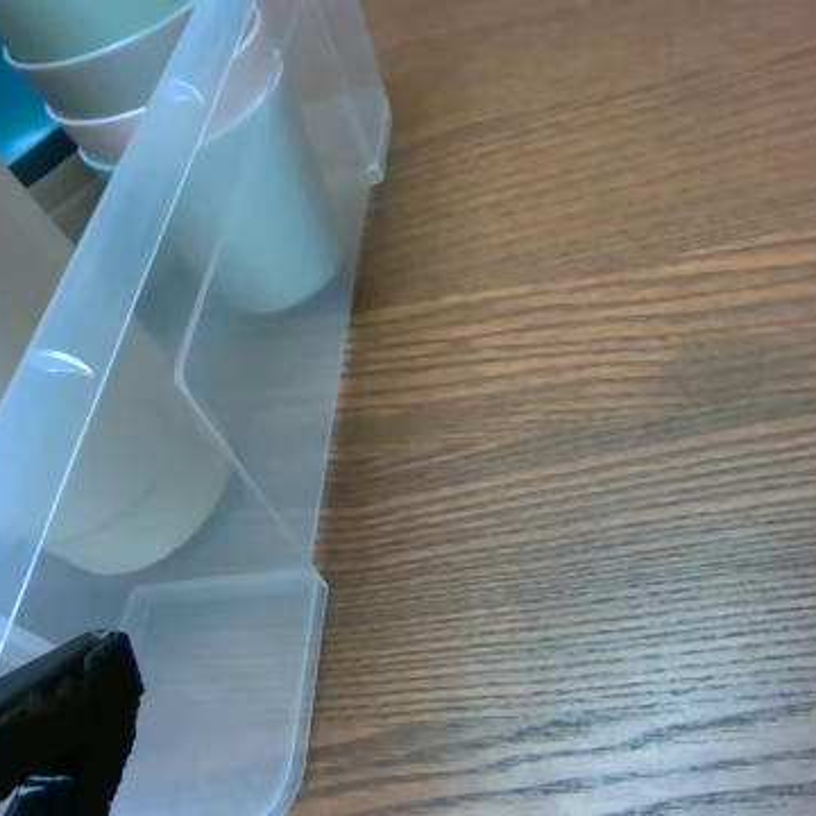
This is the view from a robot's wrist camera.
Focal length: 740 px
my fingertips and the container at 198,762, less than 30 cm apart?
Yes
